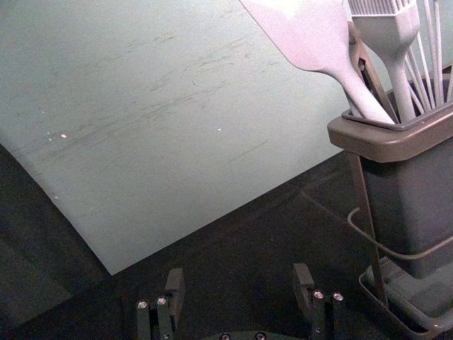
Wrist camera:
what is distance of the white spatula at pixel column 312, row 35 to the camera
16.5 centimeters
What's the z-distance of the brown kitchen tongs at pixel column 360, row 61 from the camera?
18.4 centimeters
